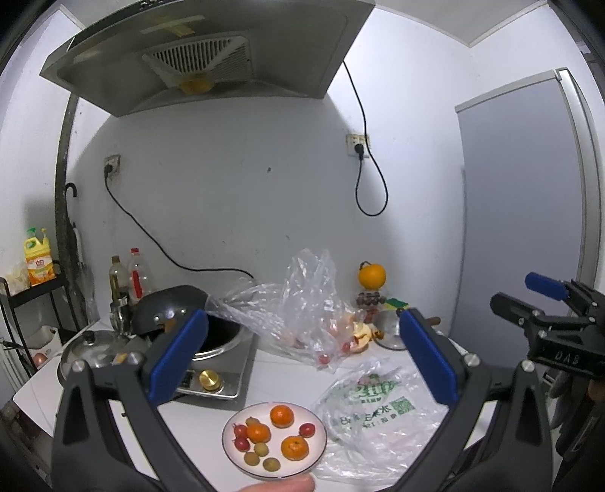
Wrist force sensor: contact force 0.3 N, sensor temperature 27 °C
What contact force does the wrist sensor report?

The wrist sensor reports a contact force of 0.3 N.

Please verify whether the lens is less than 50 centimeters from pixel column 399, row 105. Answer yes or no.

No

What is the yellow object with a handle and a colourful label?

A plastic jug

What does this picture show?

A gripper's view of a white kitchen table holding a plate of fruit, clear plastic bags and a wok on a stove, with a range hood overhead.

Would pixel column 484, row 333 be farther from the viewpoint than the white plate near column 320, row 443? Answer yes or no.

Yes

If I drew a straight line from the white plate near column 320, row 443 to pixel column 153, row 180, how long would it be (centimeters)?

93.4 centimeters

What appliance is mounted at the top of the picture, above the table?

A range hood

